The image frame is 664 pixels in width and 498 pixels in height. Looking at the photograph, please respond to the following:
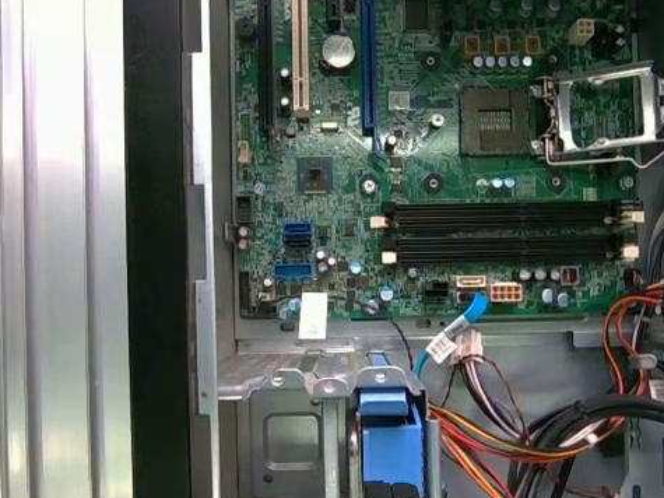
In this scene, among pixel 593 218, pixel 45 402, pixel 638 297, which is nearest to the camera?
pixel 638 297

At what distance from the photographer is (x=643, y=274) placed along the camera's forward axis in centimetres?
32.6

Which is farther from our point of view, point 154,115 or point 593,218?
point 593,218

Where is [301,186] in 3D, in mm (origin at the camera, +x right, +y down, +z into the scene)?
(-18, -37, 337)

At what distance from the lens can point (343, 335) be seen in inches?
13.23

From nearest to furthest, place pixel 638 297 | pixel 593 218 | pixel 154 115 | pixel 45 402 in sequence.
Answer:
1. pixel 154 115
2. pixel 638 297
3. pixel 593 218
4. pixel 45 402

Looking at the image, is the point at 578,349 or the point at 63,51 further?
the point at 63,51

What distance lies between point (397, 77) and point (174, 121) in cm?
19.3

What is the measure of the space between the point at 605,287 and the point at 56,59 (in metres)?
0.374

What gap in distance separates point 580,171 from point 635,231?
0.158ft

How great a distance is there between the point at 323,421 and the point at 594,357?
0.221 m

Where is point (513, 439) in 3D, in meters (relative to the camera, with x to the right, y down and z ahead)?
(0.102, 0.107, 0.298)

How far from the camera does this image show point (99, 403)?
1.150 ft

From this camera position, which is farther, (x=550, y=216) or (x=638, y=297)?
(x=550, y=216)

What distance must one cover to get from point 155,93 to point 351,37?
0.189 meters

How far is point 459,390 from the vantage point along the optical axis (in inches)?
13.13

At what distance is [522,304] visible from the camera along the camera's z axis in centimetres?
32.8

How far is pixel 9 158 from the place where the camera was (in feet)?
1.193

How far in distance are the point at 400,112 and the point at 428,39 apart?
48 millimetres

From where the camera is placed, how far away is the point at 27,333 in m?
0.355

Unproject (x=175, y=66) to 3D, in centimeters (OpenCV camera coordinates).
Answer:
(-5.1, -5.9, 18.5)

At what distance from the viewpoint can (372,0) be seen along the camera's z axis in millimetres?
340

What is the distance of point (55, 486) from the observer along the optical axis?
1.138 ft
